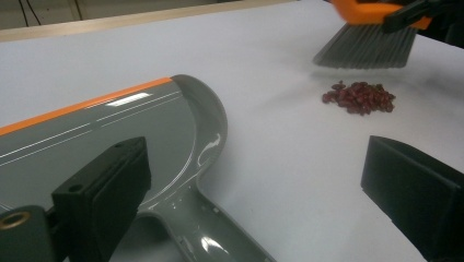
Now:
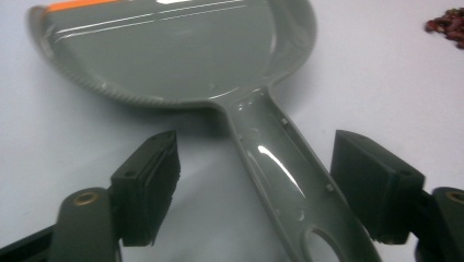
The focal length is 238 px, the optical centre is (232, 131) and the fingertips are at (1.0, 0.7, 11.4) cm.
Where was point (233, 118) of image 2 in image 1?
[169, 221]
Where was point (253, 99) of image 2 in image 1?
[182, 196]
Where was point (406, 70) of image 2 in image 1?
[314, 138]
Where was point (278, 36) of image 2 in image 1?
[197, 125]
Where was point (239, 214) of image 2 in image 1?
out of view
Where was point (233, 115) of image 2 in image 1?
[168, 217]
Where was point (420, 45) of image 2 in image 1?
[321, 114]
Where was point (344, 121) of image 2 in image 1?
[268, 196]
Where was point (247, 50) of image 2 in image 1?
[176, 144]
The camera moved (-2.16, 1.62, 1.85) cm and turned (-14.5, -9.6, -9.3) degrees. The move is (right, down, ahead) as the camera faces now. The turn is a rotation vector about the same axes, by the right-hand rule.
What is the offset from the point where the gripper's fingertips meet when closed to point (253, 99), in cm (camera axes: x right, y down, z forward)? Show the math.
In image 1: (182, 196)
Lens distortion: small
Corrected for the turn = (182, 196) rotated by (14.5, 9.6, 9.3) degrees = (219, 128)
Disparity in x = 219 − 253 = -34 px
Pixels from centre = 219 − 232 = -13 px
Depth = (focal length × move right − pixels from centre × move ahead) / disparity = (238 × (-2.16) − (-13) × 1.85) / (-34) = (-514.08 − (-24.05)) / (-34) = -490.03 / (-34) = 14.4 cm
Right of the camera = (x − centre x) × depth / focal length = (253 − 232) × 14.4 / 238 = 1.3 cm
Down from the camera = (y − centre y) × depth / focal length = (99 − 131) × 14.4 / 238 = -1.9 cm
From the fingertips = (right, down, depth) − fingertips = (1.3, -1.9, 14.4) − (1.0, 0.7, 11.4) = (0.3, -2.6, 3.0) cm
If I closed now, would that point be between the fingertips? no
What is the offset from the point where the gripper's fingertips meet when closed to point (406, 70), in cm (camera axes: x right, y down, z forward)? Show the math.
In image 1: (314, 138)
Lens distortion: small
Corrected for the turn = (314, 138) rotated by (14.5, 9.6, 9.3) degrees = (367, 93)
Disparity in x = 367 − 406 = -39 px
Pixels from centre = 367 − 232 = 135 px
Depth = (focal length × move right − pixels from centre × move ahead) / disparity = (238 × (-2.16) − 135 × 1.85) / (-39) = (-514.08 − 249.75) / (-39) = -763.83 / (-39) = 19.6 cm
Right of the camera ≈ 14.5 cm
Down from the camera ≈ -5.1 cm
From the fingertips = (right, down, depth) − fingertips = (14.5, -5.1, 19.6) − (1.0, 0.7, 11.4) = (13.5, -5.8, 8.2) cm
If I closed now, would that point be between the fingertips? no
